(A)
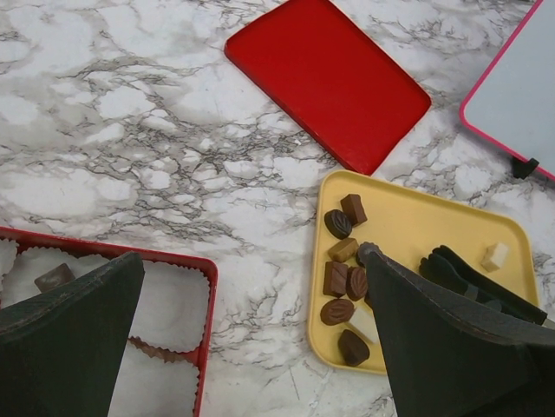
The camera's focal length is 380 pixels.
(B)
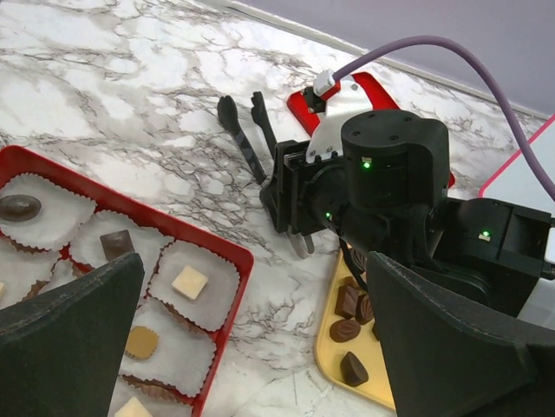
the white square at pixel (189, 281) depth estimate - 37.1 centimeters
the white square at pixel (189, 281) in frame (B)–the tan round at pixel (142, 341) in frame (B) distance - 7.0 centimeters
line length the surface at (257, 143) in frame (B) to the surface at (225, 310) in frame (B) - 23.4 centimeters
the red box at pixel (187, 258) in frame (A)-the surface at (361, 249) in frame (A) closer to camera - the red box at pixel (187, 258) in frame (A)
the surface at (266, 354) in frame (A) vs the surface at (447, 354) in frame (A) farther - the surface at (266, 354) in frame (A)
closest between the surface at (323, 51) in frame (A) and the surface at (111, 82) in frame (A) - the surface at (111, 82) in frame (A)
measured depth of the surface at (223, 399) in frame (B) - 35.2 centimeters
